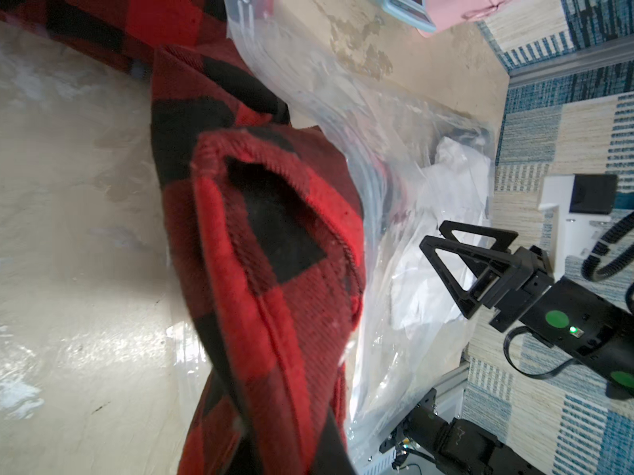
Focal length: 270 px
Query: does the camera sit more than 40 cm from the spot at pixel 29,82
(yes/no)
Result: No.
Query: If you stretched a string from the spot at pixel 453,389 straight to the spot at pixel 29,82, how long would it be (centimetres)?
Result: Approximately 89.7 cm.
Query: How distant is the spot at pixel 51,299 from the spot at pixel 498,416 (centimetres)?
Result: Approximately 91.9 cm.
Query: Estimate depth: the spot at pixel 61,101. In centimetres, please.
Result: Approximately 16.9 cm.
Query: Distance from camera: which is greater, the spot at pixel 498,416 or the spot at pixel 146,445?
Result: The spot at pixel 498,416.
